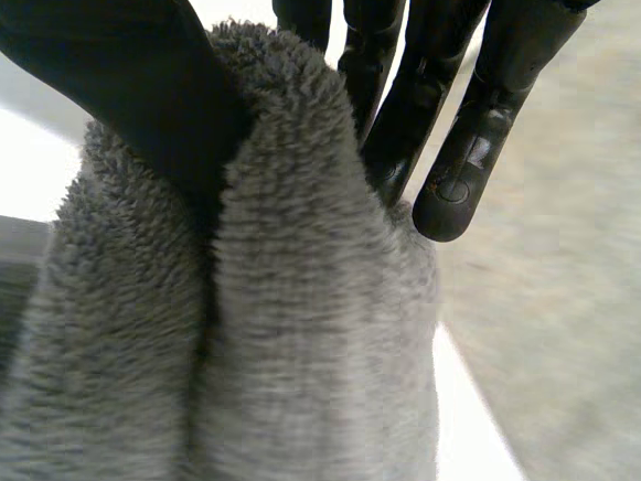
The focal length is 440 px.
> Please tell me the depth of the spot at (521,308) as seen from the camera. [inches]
24.6 inches.
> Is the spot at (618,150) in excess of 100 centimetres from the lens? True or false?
False.
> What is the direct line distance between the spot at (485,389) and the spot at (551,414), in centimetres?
8.3 centimetres.
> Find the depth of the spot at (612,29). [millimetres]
670 millimetres.
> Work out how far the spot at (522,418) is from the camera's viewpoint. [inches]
23.0 inches.
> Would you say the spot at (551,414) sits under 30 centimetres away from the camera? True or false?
False.
